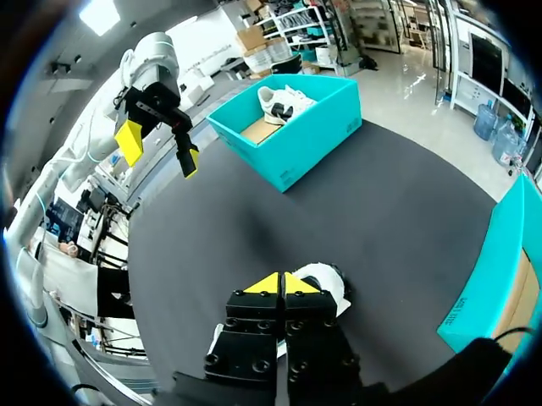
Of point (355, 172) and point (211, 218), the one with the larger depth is point (211, 218).
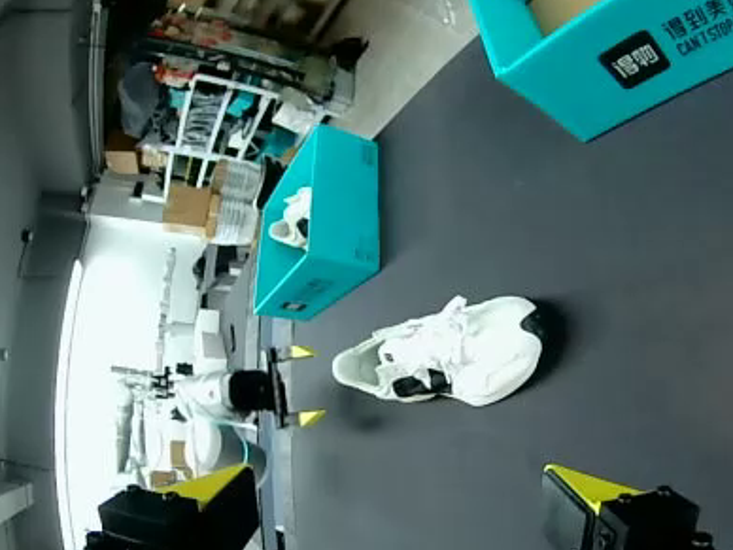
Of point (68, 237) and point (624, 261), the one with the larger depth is point (68, 237).
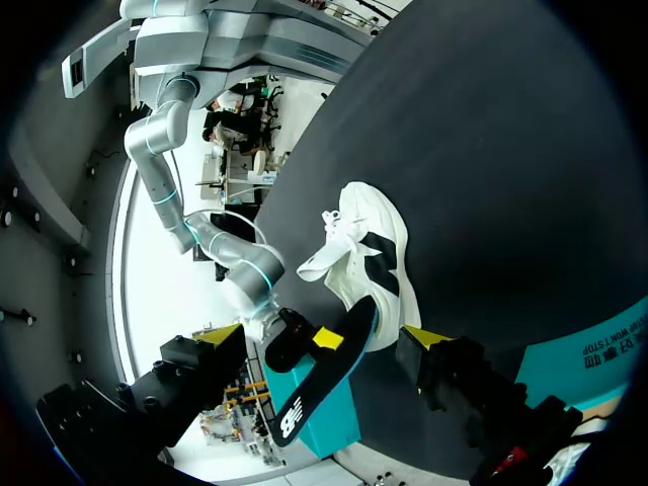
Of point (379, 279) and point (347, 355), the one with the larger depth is point (379, 279).
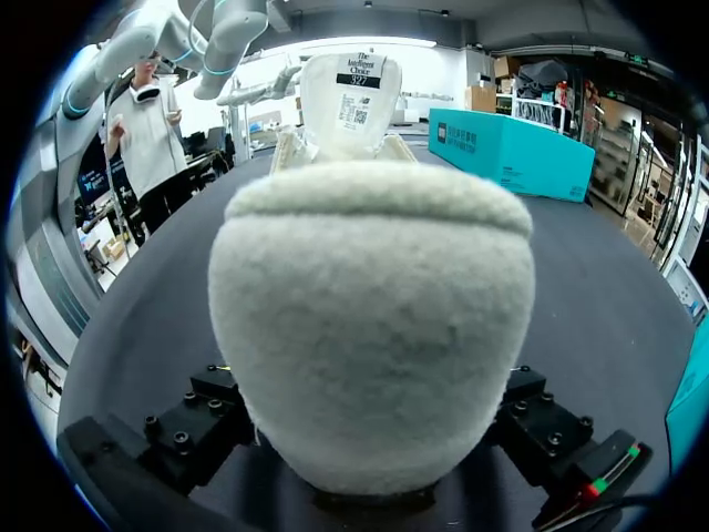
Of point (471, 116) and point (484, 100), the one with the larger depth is point (484, 100).
